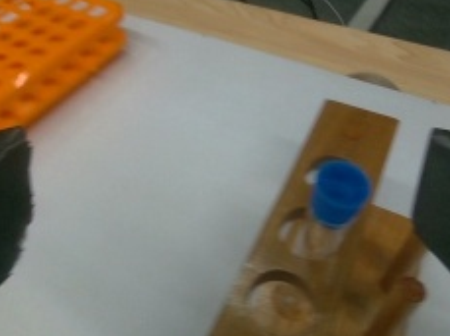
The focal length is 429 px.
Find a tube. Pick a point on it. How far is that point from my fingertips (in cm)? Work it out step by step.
Where the fingertips would meet: pixel (212, 147), depth ≈ 11.2 cm
Tube: pixel (334, 201), depth ≈ 12.5 cm
Ahead = object depth − fingertip depth = 12.5 − 11.2 = 1.3 cm
Right of the fingertips ≈ 3.7 cm
Down from the fingertips ≈ 1.6 cm
Distance = √(ahead² + right² + down²) = √(1.3² + 3.7² + 1.6²) = 4.2 cm
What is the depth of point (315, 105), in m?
0.328
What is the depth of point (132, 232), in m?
0.267
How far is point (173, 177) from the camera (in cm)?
29.3
